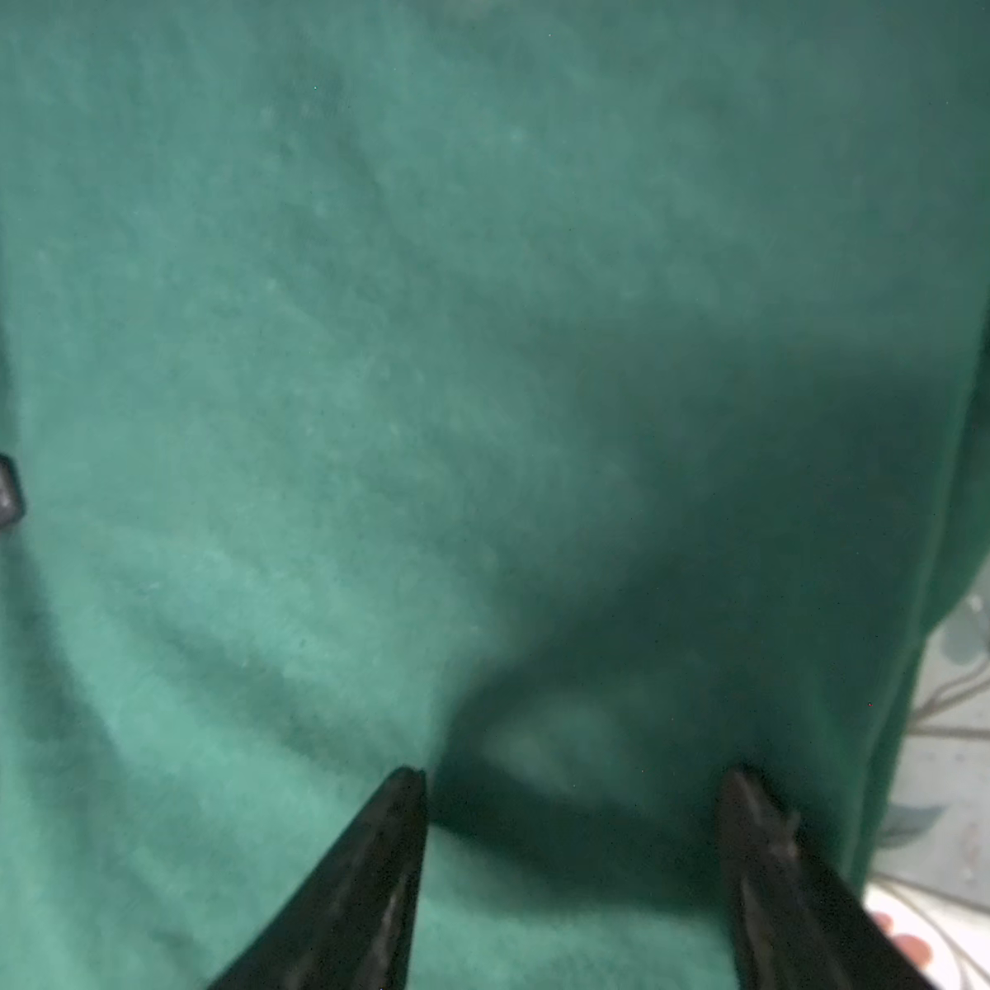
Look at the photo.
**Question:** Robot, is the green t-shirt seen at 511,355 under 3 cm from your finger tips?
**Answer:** No

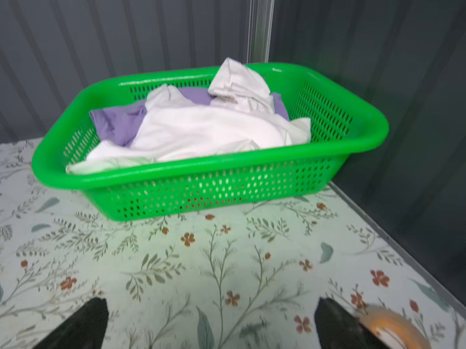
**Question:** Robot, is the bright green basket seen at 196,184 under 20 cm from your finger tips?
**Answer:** Yes

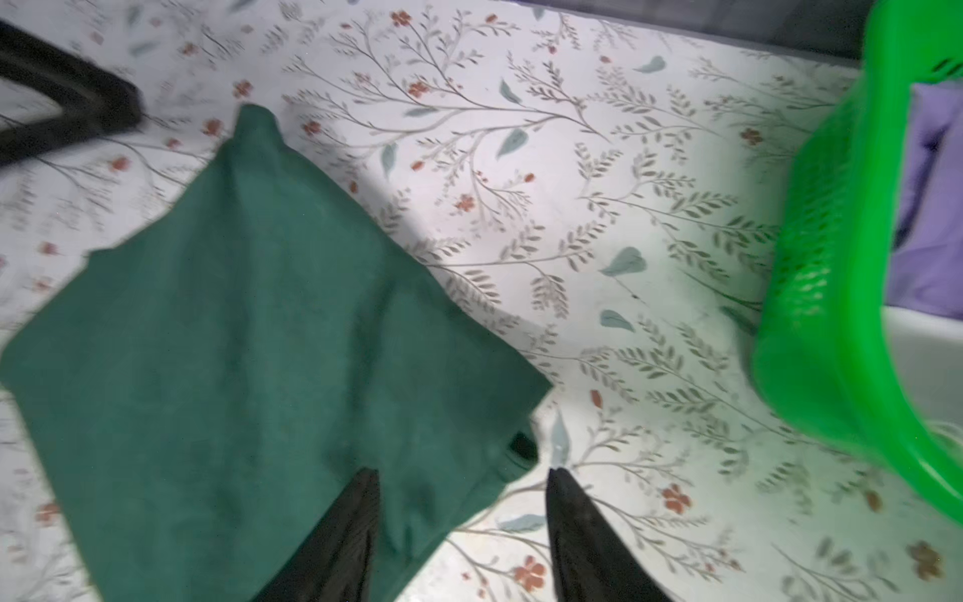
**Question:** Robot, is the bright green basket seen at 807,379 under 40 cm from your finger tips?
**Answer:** Yes

